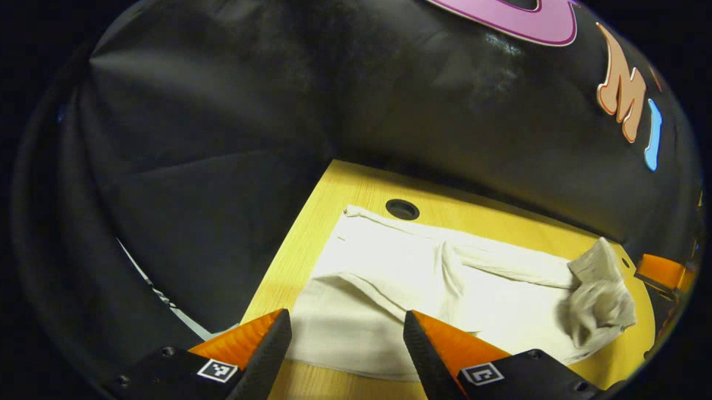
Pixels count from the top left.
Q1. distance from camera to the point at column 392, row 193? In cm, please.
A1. 26.7 cm

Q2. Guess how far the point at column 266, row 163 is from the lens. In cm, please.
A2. 26.5 cm

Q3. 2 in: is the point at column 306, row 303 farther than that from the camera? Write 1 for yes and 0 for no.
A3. 1

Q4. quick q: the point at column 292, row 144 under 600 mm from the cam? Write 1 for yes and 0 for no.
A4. 1

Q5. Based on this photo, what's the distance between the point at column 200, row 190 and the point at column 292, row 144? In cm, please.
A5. 12.8 cm

